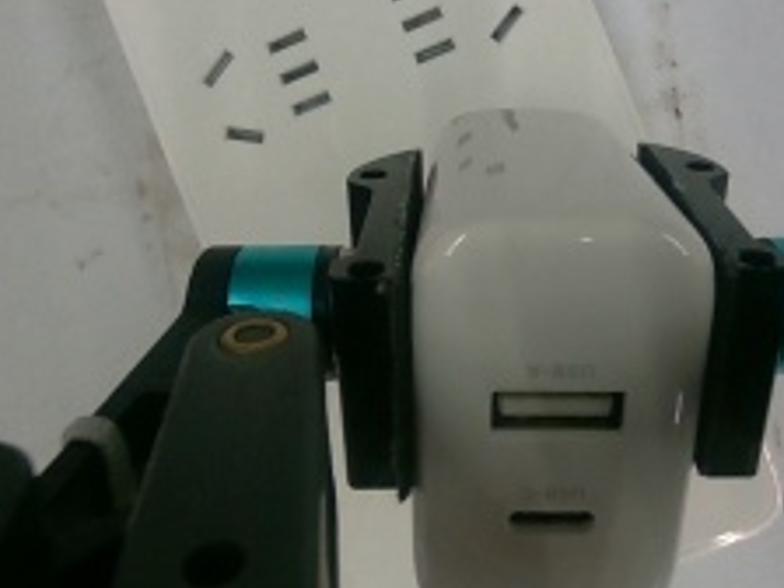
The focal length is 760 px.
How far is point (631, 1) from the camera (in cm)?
16.7
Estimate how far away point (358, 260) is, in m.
0.086
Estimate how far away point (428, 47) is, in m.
0.142
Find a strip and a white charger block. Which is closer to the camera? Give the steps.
Strip: pixel (285, 43), depth ≈ 14.4 cm
White charger block: pixel (551, 344), depth ≈ 8.3 cm
Compare the depths: 8.3 < 14.4
Closer to the camera: white charger block
